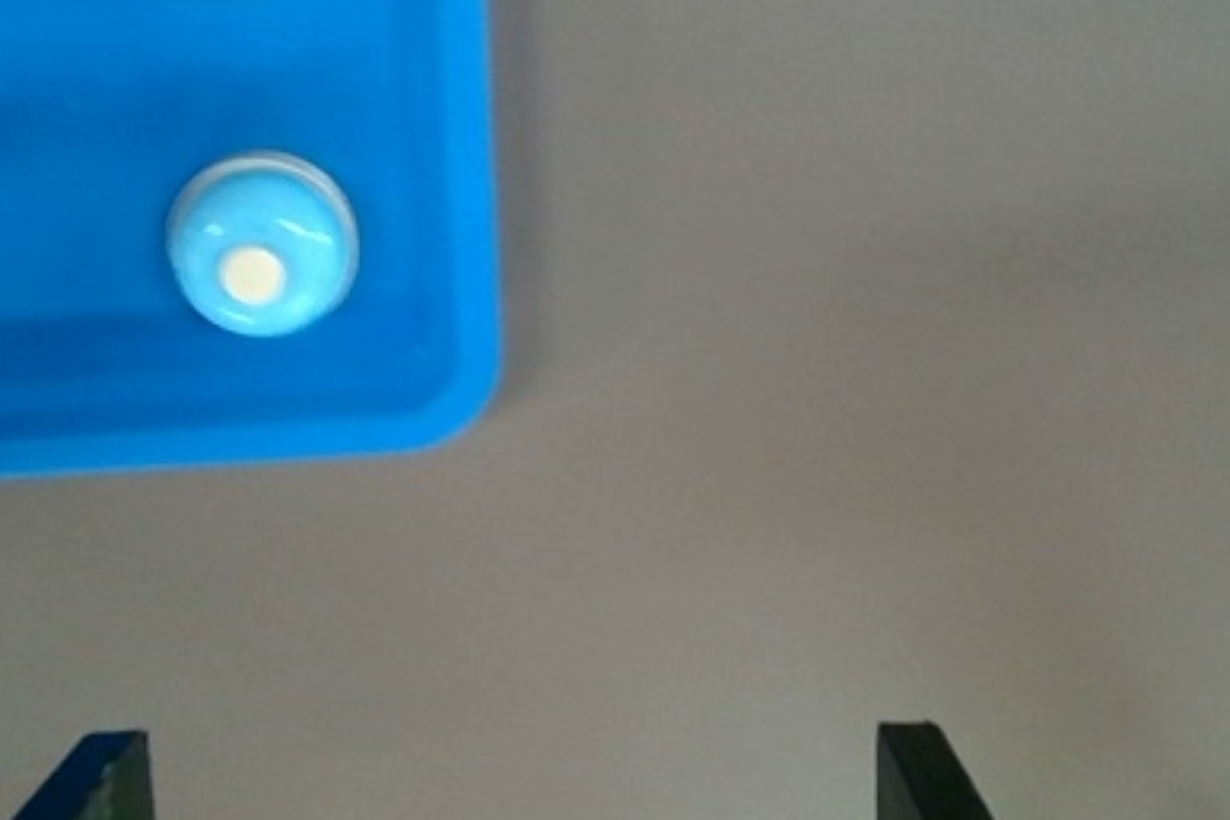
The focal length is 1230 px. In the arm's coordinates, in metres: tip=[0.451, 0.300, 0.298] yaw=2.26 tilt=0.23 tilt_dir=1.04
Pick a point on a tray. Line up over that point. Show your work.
Tray: at (17, 424)
Where the gripper would land: (490, 225)
Offset right in the picture ≈ -0.171 m
Offset up in the picture ≈ -0.069 m
Picture right, in the arm's axes = (cos(yaw), sin(yaw)) = (cos(2.26), sin(2.26)) = (-0.636, 0.772)
Picture up, in the arm's axes = (-sin(yaw), cos(yaw)) = (-0.772, -0.636)
Move = offset right × picture right + offset up × picture up = -0.171 × (-0.636, 0.772) + (-0.069) × (-0.772, -0.636) = (0.162, -0.088) m
Target = tip + move = (0.451, 0.300) + (0.162, -0.088) = (0.613, 0.212) m
Length of the move = √(0.162² + (-0.088)²) = 0.184 m
Lined up to begin with (within 0.02 m)? 0.184 ≥ 0.02, so no
